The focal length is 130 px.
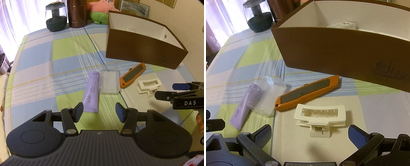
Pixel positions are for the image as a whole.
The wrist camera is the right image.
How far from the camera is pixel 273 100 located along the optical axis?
0.926 feet

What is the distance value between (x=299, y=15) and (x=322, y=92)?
0.24m

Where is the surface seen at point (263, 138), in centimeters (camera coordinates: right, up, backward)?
(-3.9, -4.8, -10.3)

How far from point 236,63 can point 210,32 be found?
5.140 ft

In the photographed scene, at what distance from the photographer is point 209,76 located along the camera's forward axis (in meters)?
0.42

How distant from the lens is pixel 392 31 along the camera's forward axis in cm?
35.2

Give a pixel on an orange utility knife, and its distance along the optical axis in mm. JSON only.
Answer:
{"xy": [307, 95], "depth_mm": 254}

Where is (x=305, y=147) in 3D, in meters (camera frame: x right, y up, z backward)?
(-0.004, -0.108, -0.201)

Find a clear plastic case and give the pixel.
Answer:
[268, 95]

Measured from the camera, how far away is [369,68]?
0.23m

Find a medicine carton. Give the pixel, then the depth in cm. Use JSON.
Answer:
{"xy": [344, 25], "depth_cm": 35.0}

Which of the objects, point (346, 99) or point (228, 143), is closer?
point (228, 143)

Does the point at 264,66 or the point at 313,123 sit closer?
the point at 313,123

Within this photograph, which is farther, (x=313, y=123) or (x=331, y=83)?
(x=331, y=83)

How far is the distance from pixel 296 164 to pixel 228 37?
74.17 inches

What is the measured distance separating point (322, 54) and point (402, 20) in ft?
1.01

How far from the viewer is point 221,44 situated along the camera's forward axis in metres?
1.53

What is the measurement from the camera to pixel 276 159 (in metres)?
0.20

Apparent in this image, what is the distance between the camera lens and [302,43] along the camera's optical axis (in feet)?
0.85

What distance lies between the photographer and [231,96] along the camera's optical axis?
31.8 cm

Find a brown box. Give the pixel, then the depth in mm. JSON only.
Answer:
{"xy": [354, 55], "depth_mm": 227}

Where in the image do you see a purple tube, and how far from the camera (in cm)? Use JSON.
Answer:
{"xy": [245, 105], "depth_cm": 26.5}
